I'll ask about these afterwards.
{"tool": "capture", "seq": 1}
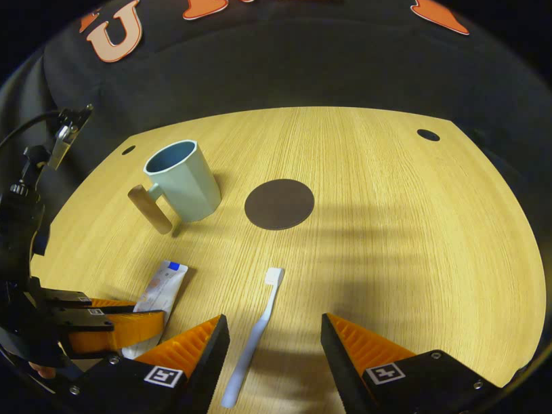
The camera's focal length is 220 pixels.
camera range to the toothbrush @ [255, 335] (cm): 13.9
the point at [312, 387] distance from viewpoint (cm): 10.3
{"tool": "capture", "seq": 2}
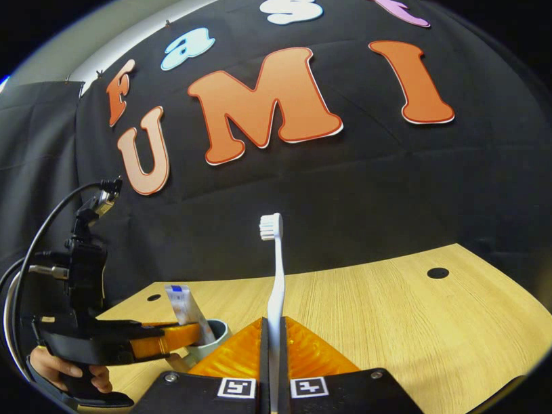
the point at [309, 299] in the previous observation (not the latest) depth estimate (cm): 15.9
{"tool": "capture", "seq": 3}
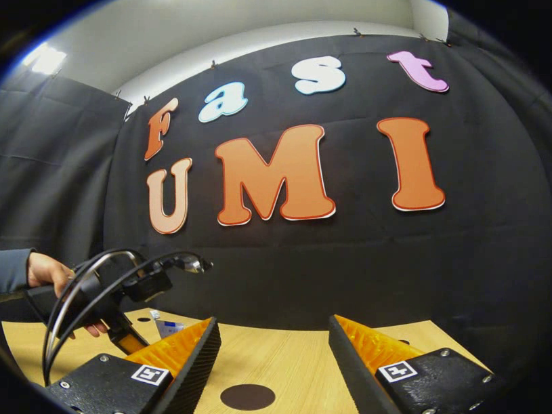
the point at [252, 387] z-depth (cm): 25.7
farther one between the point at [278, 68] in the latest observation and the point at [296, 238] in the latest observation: point at [278, 68] in the latest observation
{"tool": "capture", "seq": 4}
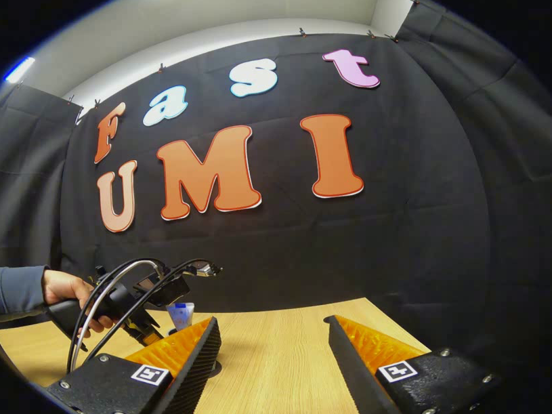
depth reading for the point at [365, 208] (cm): 58.7
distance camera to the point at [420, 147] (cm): 56.3
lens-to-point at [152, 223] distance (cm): 68.9
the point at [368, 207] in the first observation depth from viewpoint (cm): 22.0
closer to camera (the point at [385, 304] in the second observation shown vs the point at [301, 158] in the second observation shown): point at [385, 304] in the second observation shown
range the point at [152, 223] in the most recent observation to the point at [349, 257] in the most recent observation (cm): 68.1
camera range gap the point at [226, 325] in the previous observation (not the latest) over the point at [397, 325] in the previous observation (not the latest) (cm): 17.0
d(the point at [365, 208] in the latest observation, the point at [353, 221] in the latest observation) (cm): 5.6
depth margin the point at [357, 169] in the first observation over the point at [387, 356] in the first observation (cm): 20.2
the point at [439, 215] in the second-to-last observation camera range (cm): 43.2
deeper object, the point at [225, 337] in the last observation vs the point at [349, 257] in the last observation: point at [349, 257] in the last observation
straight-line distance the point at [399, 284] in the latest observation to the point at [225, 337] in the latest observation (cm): 54.5
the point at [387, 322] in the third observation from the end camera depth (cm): 26.5
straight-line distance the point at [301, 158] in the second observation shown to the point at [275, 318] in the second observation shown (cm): 43.1
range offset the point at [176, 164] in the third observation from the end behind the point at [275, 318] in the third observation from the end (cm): 47.9
